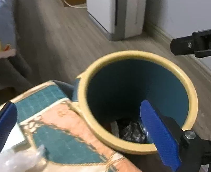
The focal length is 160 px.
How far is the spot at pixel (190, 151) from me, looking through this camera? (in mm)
67 mm.

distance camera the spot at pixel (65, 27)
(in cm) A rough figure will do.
Estimated at 101 cm.

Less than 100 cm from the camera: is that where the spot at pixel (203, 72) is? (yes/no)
Yes

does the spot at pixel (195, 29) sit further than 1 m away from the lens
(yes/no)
No

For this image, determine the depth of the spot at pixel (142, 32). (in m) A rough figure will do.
Around 0.98 m.

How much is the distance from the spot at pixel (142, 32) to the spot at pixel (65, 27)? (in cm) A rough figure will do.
Roughly 51 cm.

